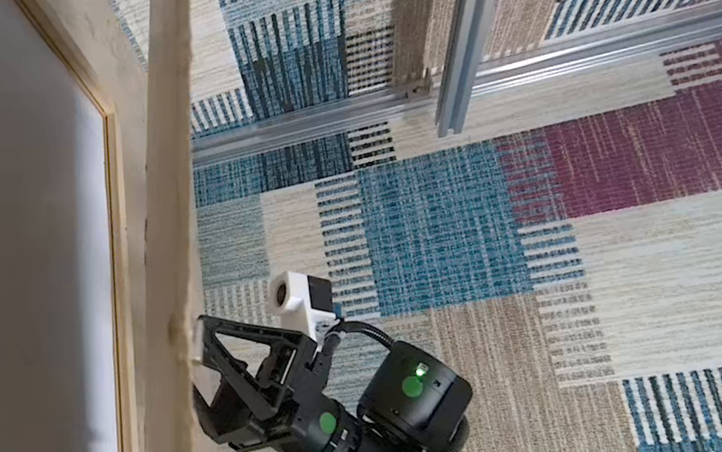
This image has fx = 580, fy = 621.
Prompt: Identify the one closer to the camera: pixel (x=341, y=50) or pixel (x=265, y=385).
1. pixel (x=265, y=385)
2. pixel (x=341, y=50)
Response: 1

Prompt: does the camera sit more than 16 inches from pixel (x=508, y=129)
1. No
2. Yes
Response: 2

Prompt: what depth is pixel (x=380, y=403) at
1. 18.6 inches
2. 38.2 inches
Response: 1

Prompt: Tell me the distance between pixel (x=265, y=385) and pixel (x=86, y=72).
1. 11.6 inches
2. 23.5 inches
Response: 1

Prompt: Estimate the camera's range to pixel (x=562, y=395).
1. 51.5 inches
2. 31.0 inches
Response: 2

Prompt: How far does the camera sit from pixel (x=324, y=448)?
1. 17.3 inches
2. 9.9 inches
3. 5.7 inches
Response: 1

